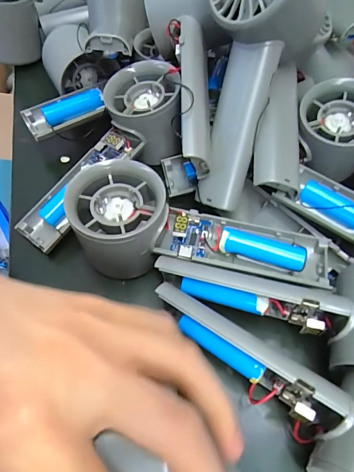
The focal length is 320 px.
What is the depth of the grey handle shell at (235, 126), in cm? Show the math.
Endpoints: (261, 42), (213, 207)
True size ~ 11.4 cm
Size in the image = sqrt((261 - 213)**2 + (207 - 42)**2) = 172 px
Depth = focal length * true size / size in the image = 320 * 11.4 / 172 = 21.2 cm
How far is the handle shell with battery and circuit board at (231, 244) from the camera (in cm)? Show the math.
Endpoints: (162, 230), (327, 264)
True size ~ 10.4 cm
Size in the image = sqrt((327 - 162)**2 + (264 - 230)**2) = 168 px
Depth = focal length * true size / size in the image = 320 * 10.4 / 168 = 19.8 cm
